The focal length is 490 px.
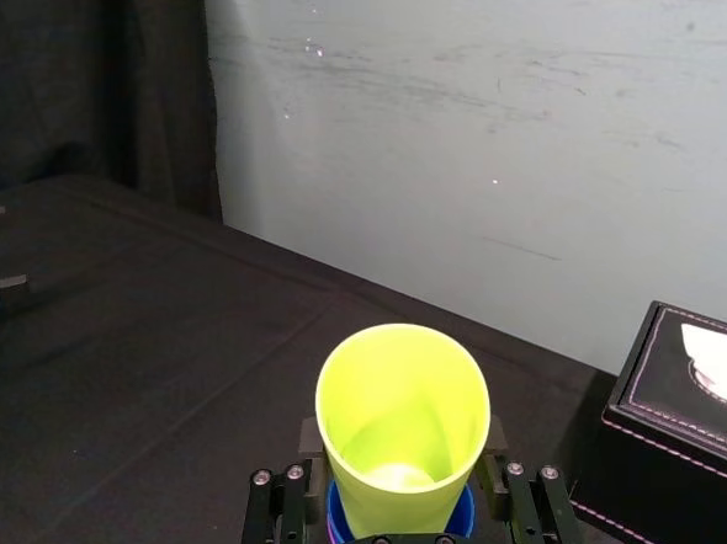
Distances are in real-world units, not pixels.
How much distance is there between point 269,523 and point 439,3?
0.650 metres

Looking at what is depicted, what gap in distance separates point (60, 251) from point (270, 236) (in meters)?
0.486

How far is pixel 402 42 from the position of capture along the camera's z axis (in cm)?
67.4

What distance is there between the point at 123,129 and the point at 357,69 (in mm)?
416

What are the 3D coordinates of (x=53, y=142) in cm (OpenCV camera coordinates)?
(-48.4, -20.3, 76.0)

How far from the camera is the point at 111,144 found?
2.691 ft

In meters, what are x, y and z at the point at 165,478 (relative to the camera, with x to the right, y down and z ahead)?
(-0.133, 0.139, 0.322)

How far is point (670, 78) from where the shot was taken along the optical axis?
1.664 ft

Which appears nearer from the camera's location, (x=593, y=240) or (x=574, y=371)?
(x=574, y=371)

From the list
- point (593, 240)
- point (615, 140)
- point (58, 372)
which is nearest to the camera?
point (58, 372)

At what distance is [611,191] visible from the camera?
590 millimetres

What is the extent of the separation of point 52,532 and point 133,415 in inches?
3.65

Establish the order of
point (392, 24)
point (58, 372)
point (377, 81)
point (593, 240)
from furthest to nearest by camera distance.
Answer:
point (377, 81)
point (392, 24)
point (593, 240)
point (58, 372)

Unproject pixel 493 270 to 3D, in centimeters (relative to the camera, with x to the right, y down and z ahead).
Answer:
(19.9, -0.3, 74.0)

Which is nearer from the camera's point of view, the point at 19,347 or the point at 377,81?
the point at 19,347

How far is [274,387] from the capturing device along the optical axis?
395mm

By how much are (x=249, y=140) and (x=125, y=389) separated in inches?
25.86

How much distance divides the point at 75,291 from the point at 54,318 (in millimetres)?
47

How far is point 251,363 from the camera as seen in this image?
1.376 feet

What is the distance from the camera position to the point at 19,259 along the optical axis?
0.567m

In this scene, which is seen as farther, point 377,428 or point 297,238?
point 297,238

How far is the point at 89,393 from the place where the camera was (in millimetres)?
388

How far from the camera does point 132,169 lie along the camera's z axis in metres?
0.876
